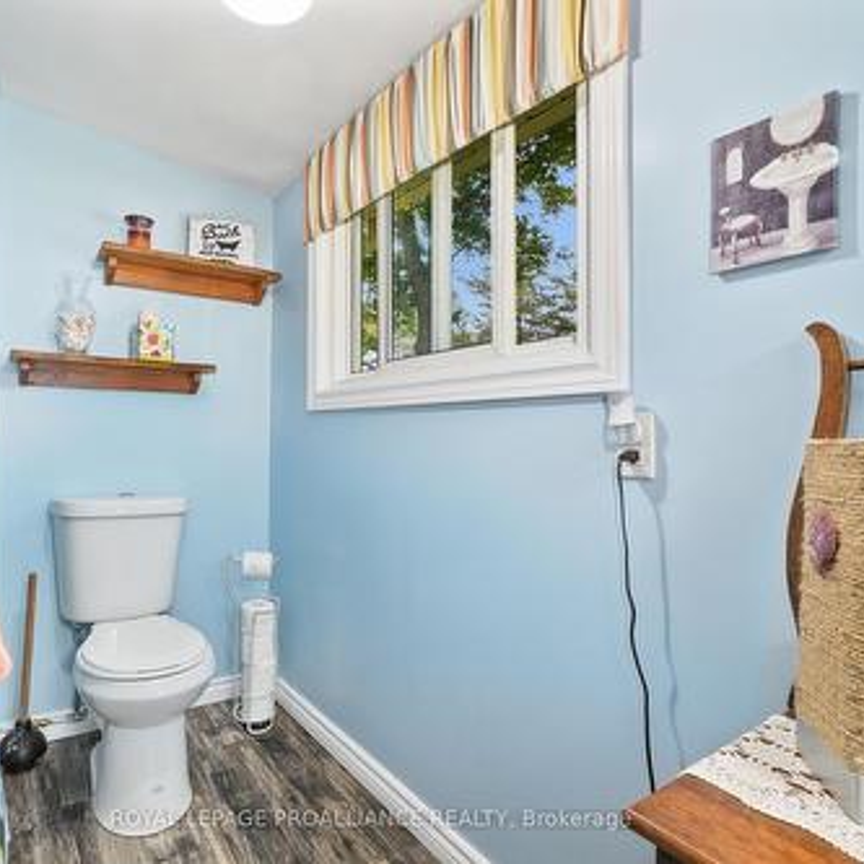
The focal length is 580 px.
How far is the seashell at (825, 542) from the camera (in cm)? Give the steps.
Edge pixels: (828, 511), (819, 574)
Physical size ≈ 7.2 cm
Size in pixels = sqrt((828 - 819)^2 + (574 - 511)^2) = 64 px
Depth = focal length * physical size / size in pixels = 580 * 7.2 / 64 = 65.2 cm
